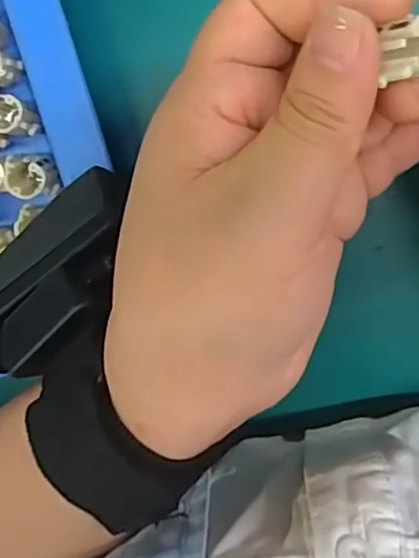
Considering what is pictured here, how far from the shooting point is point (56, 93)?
0.655ft

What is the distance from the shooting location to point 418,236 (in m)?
0.262

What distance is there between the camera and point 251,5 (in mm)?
138

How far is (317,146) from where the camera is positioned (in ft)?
0.423

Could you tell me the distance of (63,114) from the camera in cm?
20.1

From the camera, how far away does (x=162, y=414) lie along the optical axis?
0.154 metres

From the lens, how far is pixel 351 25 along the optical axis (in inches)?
4.71
